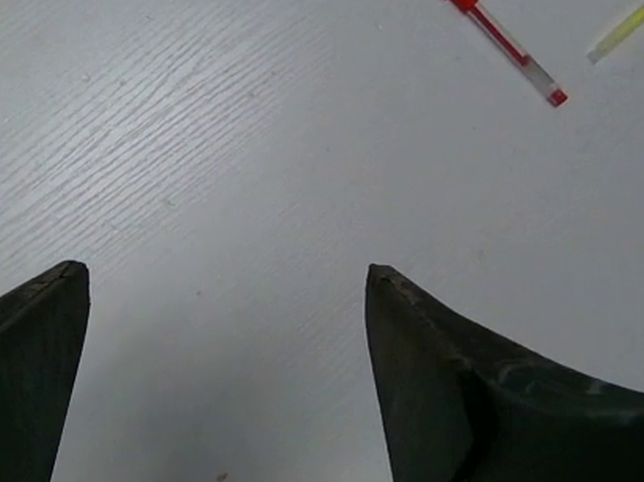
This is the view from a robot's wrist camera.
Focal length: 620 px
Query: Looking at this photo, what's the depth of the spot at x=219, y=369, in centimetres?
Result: 34.1 centimetres
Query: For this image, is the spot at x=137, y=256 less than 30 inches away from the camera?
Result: yes
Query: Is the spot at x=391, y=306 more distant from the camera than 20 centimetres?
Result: no
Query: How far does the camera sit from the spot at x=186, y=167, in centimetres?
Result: 33.8 centimetres
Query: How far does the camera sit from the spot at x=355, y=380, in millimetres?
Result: 364 millimetres
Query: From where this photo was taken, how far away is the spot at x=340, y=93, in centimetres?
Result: 36.5 centimetres
